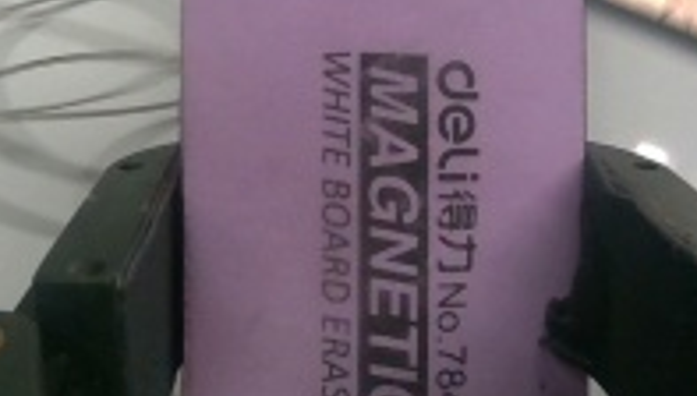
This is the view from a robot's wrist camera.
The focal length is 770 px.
| the point at column 252, row 171 distance to camera | 8.3 centimetres. |
| range to the point at column 564, row 182 | 9.1 centimetres. |
| lens-to-point at column 337, row 213 distance | 8.5 centimetres. |
